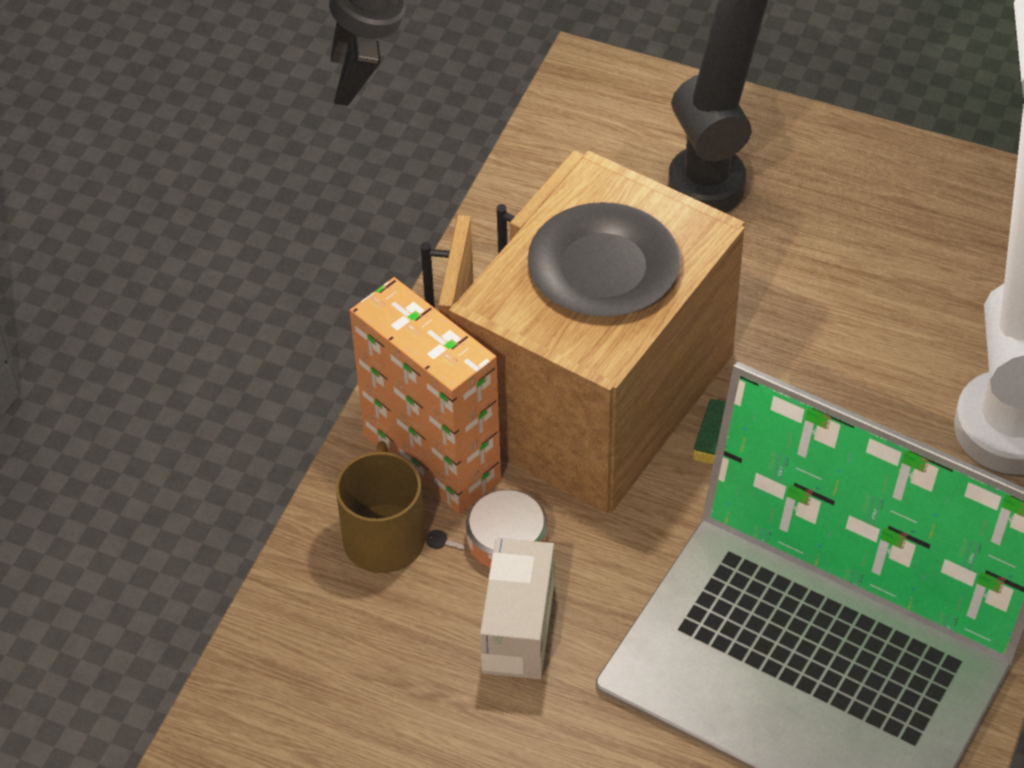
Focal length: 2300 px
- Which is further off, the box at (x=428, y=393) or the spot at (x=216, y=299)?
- the spot at (x=216, y=299)
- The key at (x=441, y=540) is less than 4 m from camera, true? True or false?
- true
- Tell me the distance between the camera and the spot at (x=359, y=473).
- 2.39 m
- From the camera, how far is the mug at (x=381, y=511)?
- 2.44 m
